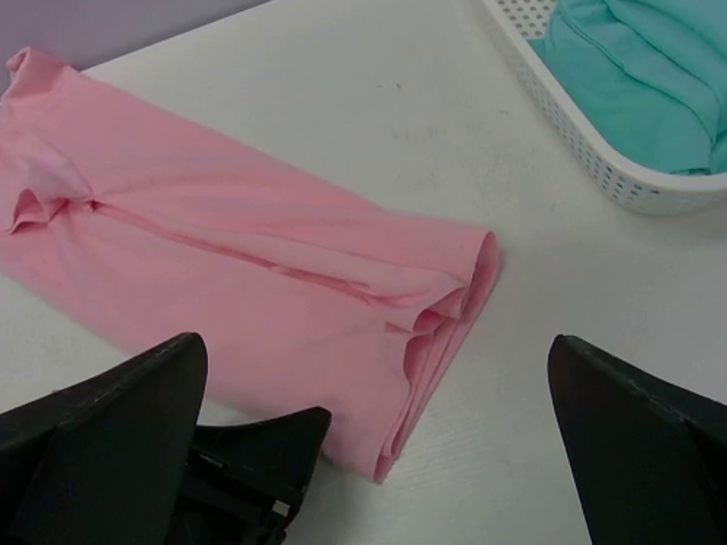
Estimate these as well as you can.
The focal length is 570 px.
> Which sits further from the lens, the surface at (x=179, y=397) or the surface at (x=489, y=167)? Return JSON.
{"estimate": "surface at (x=489, y=167)"}
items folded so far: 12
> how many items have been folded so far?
12 items have been folded so far.
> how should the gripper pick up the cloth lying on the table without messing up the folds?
pinch all the layers together, lift slowly
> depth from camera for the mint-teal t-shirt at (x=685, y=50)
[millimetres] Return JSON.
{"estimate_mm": 441}
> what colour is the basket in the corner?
the basket is white.
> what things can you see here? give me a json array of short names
["folded cloth", "basket with fabric in it", "table", "gripper"]
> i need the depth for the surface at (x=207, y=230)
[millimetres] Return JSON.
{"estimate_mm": 520}
